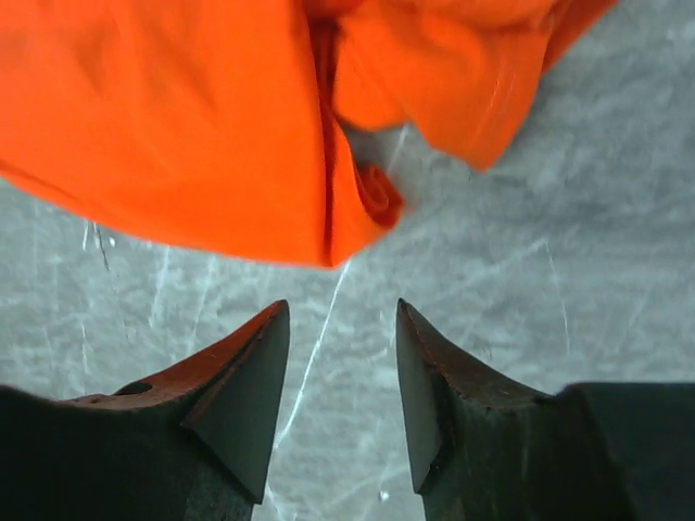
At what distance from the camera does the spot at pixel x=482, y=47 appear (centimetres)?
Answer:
14.6 cm.
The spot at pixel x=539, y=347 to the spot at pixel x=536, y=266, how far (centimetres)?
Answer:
4.8 cm.
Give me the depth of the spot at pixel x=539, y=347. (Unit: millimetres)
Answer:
230 mm.
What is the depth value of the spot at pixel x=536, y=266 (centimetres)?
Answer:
21.3 cm.
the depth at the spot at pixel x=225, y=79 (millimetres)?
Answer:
183 mm.
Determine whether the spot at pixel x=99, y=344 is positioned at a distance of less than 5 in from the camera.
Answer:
No.
